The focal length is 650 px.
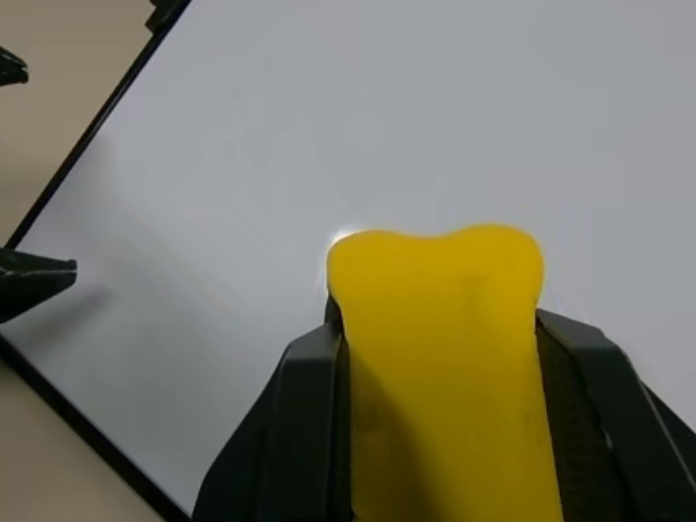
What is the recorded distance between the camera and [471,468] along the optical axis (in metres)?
0.084

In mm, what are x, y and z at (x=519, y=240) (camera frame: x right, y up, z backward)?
(27, 3, -100)

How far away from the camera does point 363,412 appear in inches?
3.49

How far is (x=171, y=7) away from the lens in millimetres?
203

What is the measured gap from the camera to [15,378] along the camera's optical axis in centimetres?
18.7

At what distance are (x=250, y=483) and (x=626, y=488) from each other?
0.038m

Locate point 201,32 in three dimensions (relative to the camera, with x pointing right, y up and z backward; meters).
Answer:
(-0.044, 0.069, -0.199)

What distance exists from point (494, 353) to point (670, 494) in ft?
0.108

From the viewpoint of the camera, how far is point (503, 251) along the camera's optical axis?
9.9 centimetres

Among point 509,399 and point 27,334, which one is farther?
point 27,334

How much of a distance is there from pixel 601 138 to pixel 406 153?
46 mm

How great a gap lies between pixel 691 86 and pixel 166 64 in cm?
14.4

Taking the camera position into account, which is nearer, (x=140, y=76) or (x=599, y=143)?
(x=599, y=143)

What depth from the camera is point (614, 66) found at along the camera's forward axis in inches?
5.92

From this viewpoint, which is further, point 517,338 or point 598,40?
point 598,40

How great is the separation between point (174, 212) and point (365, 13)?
76 mm

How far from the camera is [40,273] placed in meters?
0.145

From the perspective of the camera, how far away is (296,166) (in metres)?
0.168

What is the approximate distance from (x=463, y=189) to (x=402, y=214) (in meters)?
0.015

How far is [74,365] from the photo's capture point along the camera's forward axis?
168 millimetres

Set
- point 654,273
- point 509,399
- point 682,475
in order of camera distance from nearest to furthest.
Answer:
point 682,475 → point 509,399 → point 654,273

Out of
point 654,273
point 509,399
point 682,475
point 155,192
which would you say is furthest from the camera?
point 155,192

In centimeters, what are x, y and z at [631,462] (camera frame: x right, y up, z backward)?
(2.9, -2.0, -6.4)
